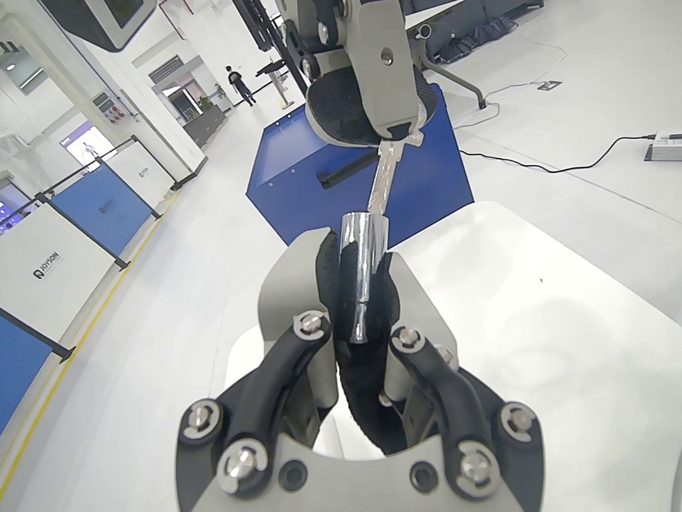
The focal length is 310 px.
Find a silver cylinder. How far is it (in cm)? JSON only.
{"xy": [364, 233], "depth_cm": 11.7}
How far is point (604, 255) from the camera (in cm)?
108.1
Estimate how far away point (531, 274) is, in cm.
42.6
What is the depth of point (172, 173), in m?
5.627
